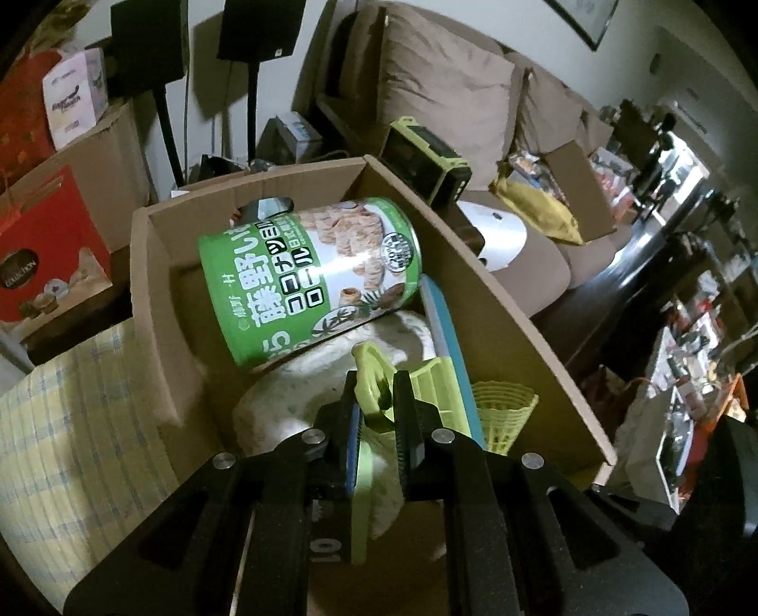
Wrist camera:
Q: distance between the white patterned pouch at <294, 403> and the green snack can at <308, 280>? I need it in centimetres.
The distance is about 7.5cm.

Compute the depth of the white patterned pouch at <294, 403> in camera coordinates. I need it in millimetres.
165mm, roughly.

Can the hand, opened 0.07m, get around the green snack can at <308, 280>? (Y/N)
N

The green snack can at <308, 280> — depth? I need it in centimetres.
The depth is 16.8cm.

